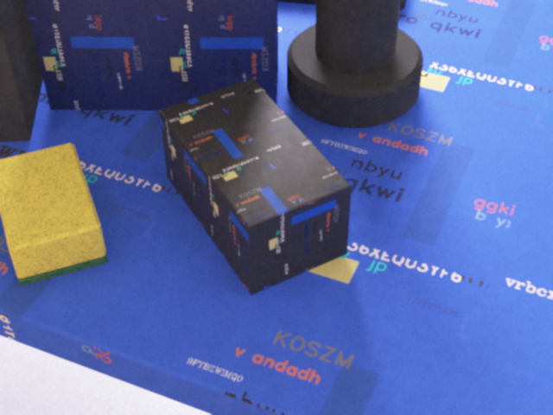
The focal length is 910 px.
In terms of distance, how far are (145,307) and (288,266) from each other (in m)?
0.090

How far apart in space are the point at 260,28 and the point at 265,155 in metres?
0.120

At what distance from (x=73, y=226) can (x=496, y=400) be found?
0.875ft

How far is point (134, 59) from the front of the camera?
0.656 m

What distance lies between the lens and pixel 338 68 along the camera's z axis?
2.167ft

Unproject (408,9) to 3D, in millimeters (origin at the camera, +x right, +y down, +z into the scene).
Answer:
(113, -171, 786)

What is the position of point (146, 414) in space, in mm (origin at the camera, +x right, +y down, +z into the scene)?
(-172, 273, 1207)

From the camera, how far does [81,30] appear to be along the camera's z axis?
640mm

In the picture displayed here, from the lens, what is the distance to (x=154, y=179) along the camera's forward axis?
63.4cm

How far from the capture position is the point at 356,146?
657 millimetres

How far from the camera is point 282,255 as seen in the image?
1.797 ft

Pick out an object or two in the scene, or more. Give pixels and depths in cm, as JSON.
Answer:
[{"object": "box", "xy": [256, 184], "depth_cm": 54.0}]

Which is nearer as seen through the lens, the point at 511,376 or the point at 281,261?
the point at 511,376

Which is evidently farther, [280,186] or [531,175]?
[531,175]

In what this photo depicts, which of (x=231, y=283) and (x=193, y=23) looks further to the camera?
(x=193, y=23)

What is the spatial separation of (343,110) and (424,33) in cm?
14.8

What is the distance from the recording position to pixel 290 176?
54.5 centimetres

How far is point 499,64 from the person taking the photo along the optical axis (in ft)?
2.386
